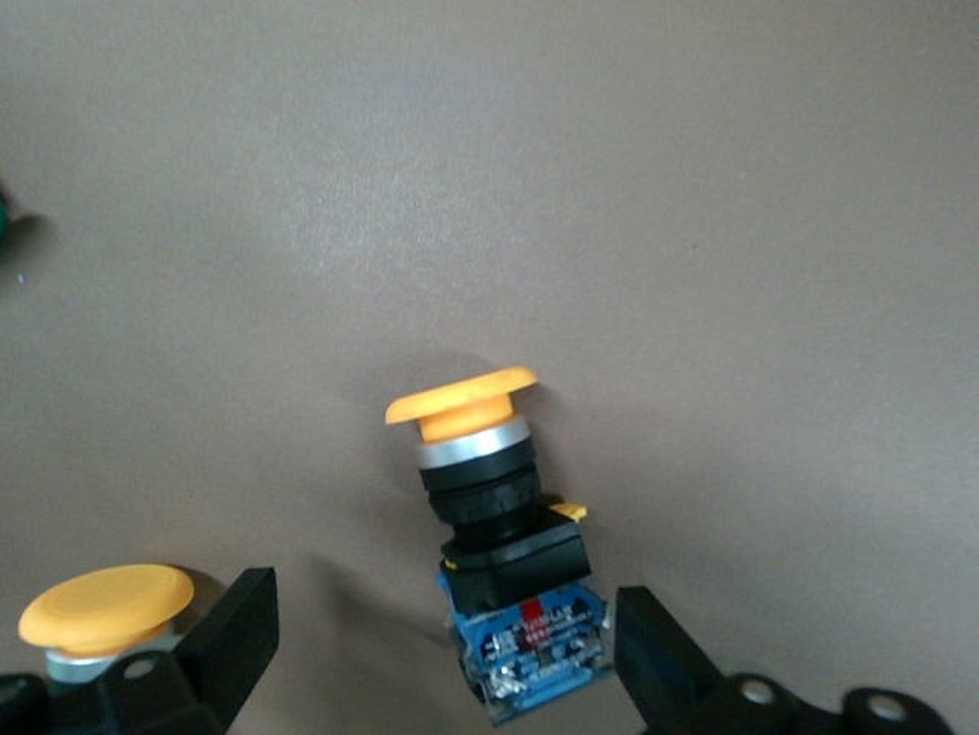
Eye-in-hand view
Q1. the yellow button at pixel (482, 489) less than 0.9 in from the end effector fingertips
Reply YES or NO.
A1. NO.

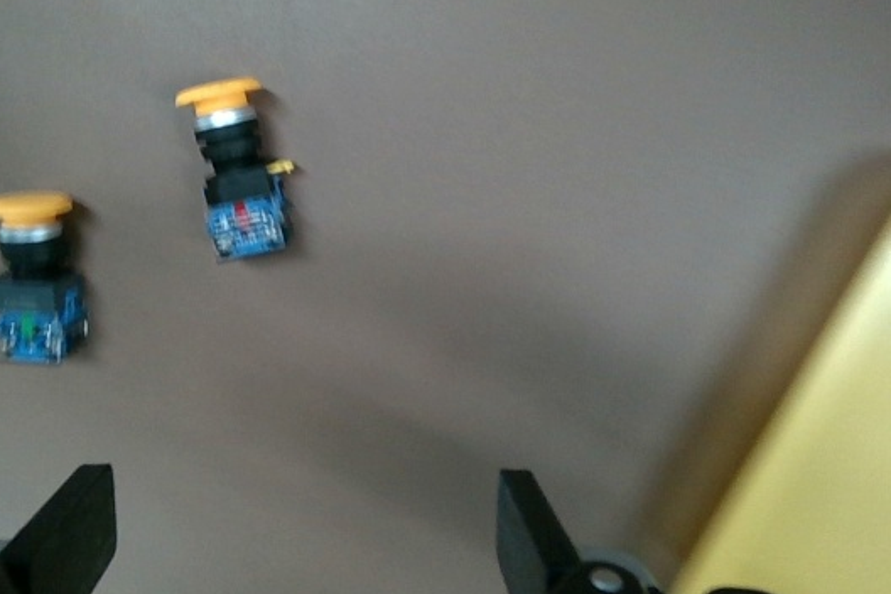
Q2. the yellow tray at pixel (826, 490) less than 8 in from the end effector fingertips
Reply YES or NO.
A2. NO.

